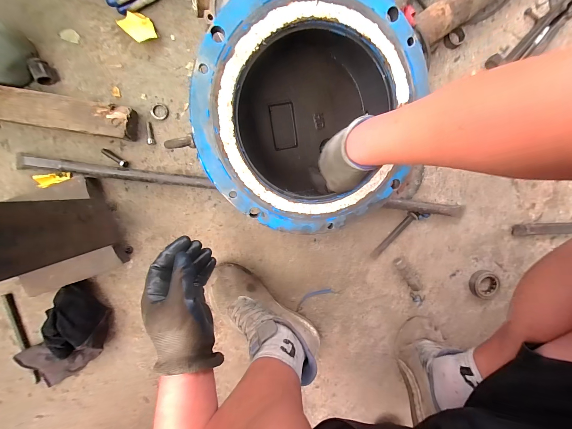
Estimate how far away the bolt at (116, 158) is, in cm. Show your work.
Endpoints: (101, 149), (128, 167)
Actual span ≈ 7.1 cm
Span in pixels = √((128 − 101)² + (167 − 149)²) = 32 px
Focal length ≈ 240 px
Distance = focal length × actual span ÷ span in pixels = 240 × 7.1 ÷ 32 = 53.2 cm
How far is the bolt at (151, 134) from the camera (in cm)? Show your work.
Endpoints: (149, 121), (151, 145)
Actual span ≈ 5.2 cm
Span in pixels = √((151 − 149)² + (145 − 121)²) = 24 px
Distance = focal length × actual span ÷ span in pixels = 240 × 5.2 ÷ 24 = 52.0 cm
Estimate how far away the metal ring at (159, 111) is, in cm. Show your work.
Endpoints: (149, 112), (169, 112)
Actual span ≈ 4.2 cm
Span in pixels = 169 − 149 = 20 px
Distance = focal length × actual span ÷ span in pixels = 240 × 4.2 ÷ 20 = 50.4 cm
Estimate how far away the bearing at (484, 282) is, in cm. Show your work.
Endpoints: (468, 284), (500, 283)
Actual span ≈ 8.1 cm
Span in pixels = √((500 − 468)² + (284 − 283)²) = 32 px
Distance = focal length × actual span ÷ span in pixels = 240 × 8.1 ÷ 32 = 60.8 cm
